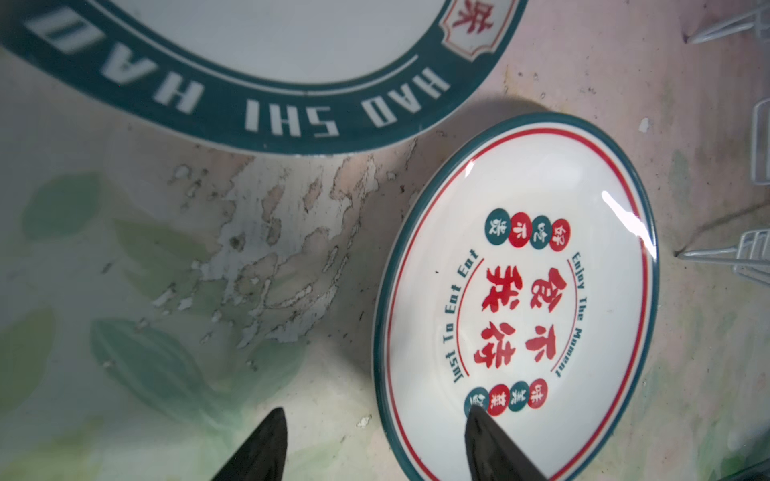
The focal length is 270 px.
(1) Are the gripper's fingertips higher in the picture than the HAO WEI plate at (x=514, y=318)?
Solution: No.
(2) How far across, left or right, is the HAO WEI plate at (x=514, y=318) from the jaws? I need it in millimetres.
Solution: 85 millimetres right, roughly.
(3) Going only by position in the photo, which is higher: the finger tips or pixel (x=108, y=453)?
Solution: The finger tips are higher in the photo.
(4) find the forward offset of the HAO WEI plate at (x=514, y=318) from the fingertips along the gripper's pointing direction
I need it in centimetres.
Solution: 6.7 centimetres ahead.
